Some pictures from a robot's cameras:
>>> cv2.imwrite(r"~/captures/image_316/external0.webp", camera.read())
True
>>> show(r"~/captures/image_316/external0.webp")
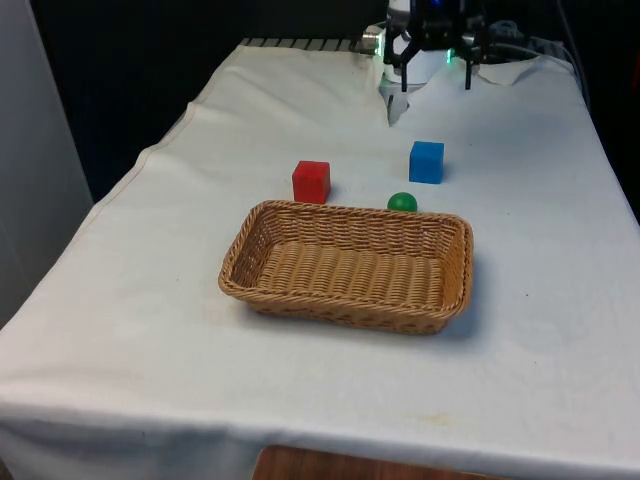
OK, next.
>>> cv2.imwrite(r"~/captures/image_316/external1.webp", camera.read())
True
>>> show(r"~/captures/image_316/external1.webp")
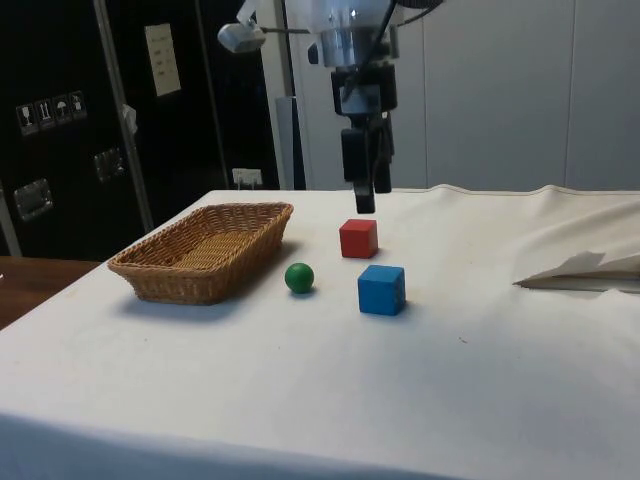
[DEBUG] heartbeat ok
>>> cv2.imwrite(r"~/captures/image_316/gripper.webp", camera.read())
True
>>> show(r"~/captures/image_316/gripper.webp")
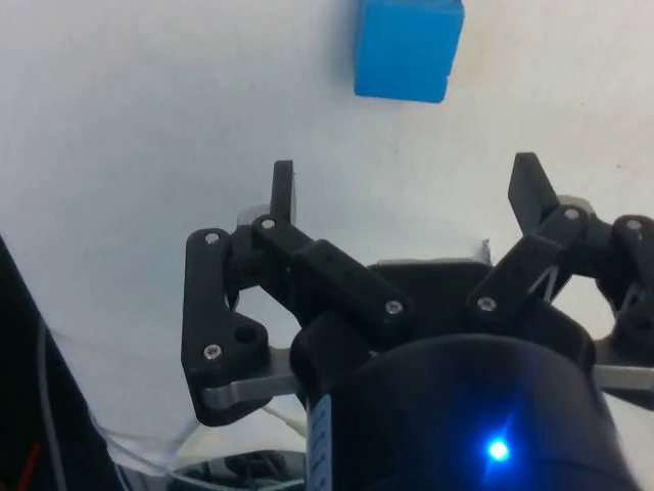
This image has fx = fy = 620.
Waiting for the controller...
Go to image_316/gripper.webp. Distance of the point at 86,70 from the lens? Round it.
0.39 m.

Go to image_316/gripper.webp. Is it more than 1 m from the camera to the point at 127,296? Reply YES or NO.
NO.

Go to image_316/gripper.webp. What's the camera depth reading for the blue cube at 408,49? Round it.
0.31 m.

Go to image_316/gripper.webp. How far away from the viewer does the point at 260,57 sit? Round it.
0.38 m.

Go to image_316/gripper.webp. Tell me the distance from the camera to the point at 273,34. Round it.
0.37 m.

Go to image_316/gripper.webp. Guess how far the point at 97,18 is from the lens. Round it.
0.36 m.

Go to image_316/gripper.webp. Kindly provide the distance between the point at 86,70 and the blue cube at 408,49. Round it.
0.20 m.

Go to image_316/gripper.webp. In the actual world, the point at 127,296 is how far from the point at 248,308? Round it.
0.10 m.

